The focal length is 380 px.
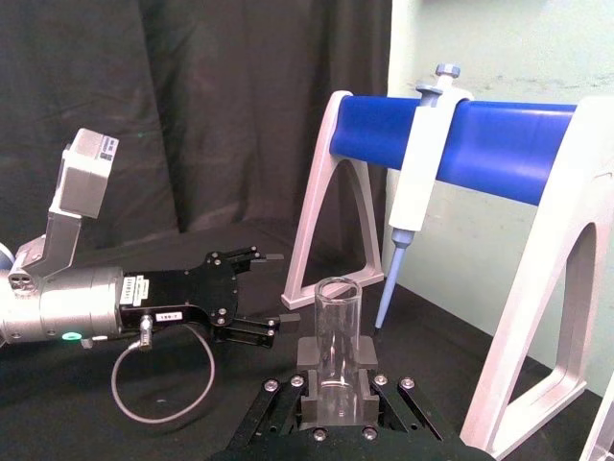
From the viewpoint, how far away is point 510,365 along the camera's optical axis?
0.867 feet

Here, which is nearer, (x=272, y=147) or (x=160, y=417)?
(x=160, y=417)

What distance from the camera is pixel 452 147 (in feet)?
1.044

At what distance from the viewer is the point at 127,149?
65.3 centimetres

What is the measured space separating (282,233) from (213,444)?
473 mm

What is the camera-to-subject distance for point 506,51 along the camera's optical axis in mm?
645

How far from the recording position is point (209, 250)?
69.0 centimetres

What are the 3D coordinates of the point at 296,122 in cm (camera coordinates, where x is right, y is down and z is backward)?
(-2.0, -22.8, -79.3)

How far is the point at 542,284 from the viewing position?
0.808ft

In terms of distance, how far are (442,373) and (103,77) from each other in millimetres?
647

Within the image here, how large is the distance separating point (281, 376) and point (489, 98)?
0.611 m

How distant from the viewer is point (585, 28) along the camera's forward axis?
548 mm

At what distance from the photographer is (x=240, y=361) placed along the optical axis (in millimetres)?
418

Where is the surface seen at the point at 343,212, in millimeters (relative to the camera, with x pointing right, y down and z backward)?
(91, -45, -927)

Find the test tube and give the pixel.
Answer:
(337,327)

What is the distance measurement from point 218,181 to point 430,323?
1.631ft

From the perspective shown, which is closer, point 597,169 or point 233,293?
point 597,169

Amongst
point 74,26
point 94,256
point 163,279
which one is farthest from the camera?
point 94,256
